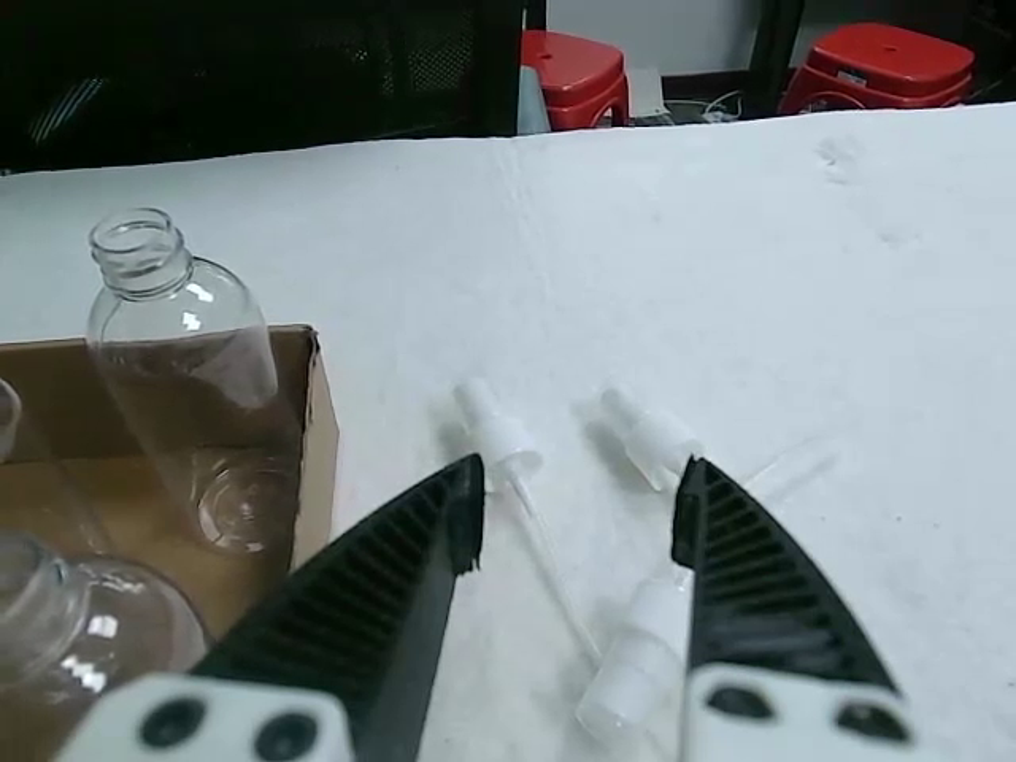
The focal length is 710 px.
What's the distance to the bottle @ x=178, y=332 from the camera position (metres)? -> 0.182 m
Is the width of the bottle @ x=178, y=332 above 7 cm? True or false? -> False
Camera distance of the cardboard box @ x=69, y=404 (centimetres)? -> 24.8 cm
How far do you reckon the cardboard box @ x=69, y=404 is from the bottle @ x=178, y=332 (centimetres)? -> 9.8 cm
